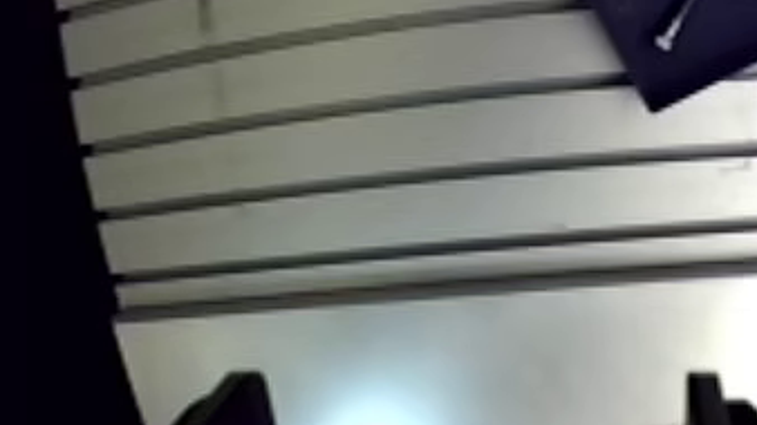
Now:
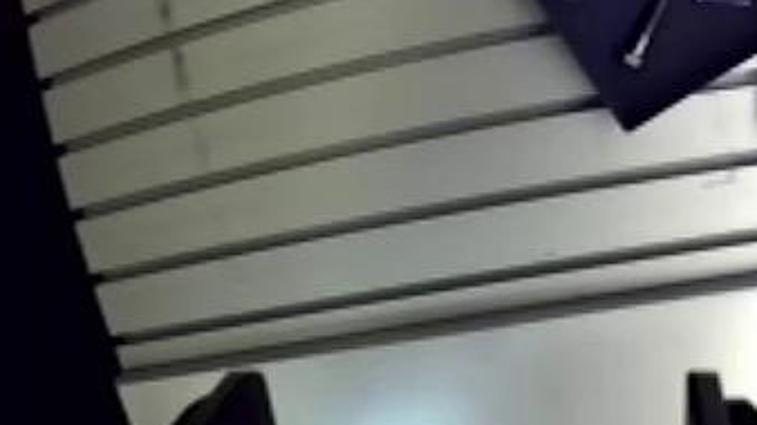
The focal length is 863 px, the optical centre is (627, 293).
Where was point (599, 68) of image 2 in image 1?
[629, 47]
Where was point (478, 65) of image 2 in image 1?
[507, 34]
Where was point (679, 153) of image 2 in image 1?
[698, 137]
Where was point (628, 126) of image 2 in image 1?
[654, 107]
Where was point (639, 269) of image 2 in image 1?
[648, 247]
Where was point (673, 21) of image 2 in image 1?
[706, 8]
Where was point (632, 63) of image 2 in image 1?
[662, 46]
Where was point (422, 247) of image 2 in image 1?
[435, 208]
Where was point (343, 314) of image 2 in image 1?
[350, 268]
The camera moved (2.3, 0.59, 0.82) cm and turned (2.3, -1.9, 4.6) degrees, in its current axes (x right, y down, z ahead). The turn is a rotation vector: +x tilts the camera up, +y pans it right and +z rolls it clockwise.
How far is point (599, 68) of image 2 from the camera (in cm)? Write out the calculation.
Same point in image 1: (629, 47)
Lens distortion: too large to triangulate
Depth ≈ 50.1 cm
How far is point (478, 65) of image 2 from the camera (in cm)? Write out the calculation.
Same point in image 1: (507, 34)
Lens distortion: too large to triangulate
Depth ≈ 50.7 cm
